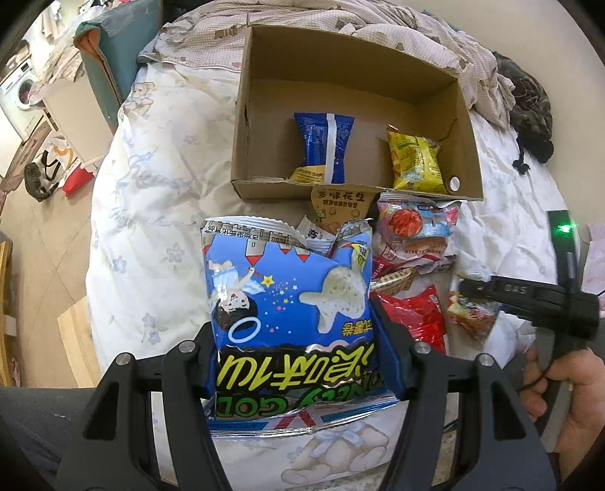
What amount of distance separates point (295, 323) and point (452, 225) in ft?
0.693

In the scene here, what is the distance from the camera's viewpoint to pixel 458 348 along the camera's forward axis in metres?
0.214

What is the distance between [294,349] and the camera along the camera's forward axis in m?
0.078

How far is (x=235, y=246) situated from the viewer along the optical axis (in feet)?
0.288

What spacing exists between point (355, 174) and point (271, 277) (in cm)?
23.3

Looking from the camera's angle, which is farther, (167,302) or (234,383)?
(167,302)

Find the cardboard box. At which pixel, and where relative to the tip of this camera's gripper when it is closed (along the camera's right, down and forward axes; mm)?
(242,125), offset (-54, -137, 50)

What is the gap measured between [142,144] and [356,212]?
12.67 inches

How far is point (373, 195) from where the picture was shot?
193mm

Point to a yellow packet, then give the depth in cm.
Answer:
(414, 162), 25.6 cm

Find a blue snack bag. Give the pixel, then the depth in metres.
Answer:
(287, 302), 0.082 metres

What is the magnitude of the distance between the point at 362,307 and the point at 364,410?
0.049 metres

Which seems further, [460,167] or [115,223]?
[460,167]

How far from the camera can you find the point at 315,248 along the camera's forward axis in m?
0.096

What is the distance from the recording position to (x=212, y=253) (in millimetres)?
86

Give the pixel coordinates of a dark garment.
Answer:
[529, 110]

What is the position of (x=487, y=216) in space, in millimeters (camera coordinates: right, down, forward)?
(320, -45, 310)

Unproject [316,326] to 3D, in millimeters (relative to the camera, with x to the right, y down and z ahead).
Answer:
(4, 31, 82)

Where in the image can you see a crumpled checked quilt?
(340, 27)

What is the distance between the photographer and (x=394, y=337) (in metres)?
0.082

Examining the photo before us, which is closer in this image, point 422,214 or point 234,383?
point 234,383

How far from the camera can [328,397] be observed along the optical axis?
78 millimetres

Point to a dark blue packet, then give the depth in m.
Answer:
(324, 143), 0.238 m
